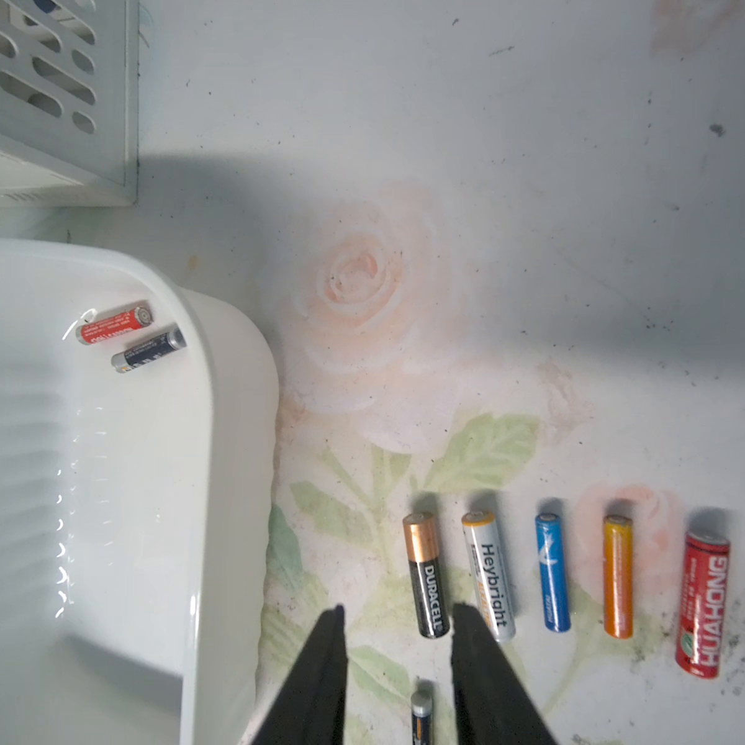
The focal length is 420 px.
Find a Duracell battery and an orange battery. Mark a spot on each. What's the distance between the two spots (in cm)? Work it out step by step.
Duracell battery: pixel (421, 541), depth ≈ 17.8 cm
Orange battery: pixel (616, 529), depth ≈ 16.1 cm
Gap in the image plane ≈ 7.4 cm
Depth gap = 17.8 - 16.1 = 1.7 cm
Total distance = √(gap in the image plane² + depth gap²) = √(7.4² + 1.7²) = 7.6 cm
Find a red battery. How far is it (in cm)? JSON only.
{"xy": [131, 319], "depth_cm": 21.4}
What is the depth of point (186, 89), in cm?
20.9
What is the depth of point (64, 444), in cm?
24.1
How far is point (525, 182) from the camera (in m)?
0.17
